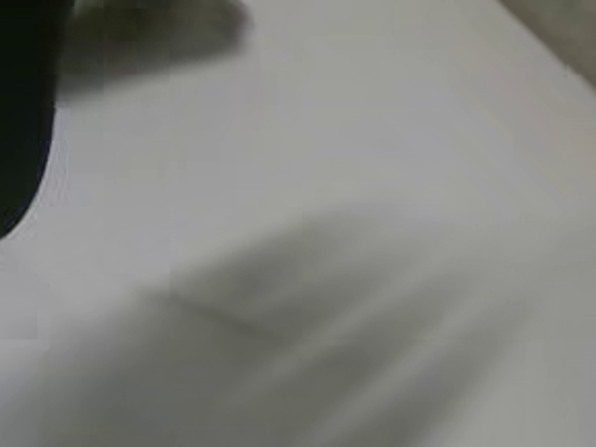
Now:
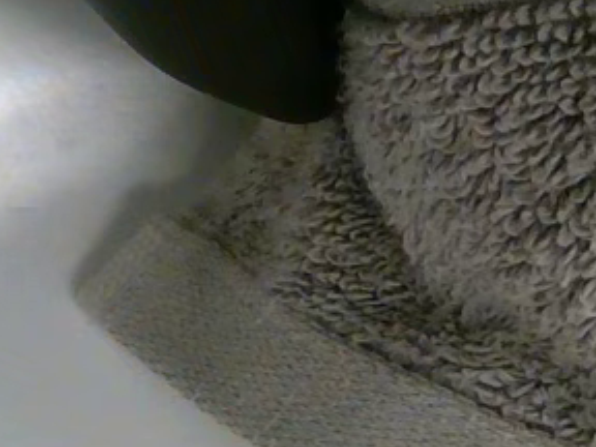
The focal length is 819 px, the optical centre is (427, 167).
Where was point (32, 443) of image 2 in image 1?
out of view
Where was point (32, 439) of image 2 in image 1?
out of view
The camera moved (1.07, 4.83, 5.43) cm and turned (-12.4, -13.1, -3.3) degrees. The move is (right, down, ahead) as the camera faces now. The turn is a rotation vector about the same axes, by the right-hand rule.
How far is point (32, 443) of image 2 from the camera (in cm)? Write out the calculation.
In image 1: out of view, so can't triangulate
Depth: about 11.0 cm
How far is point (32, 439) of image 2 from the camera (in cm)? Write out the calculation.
In image 1: out of view, so can't triangulate
Depth: about 11.0 cm
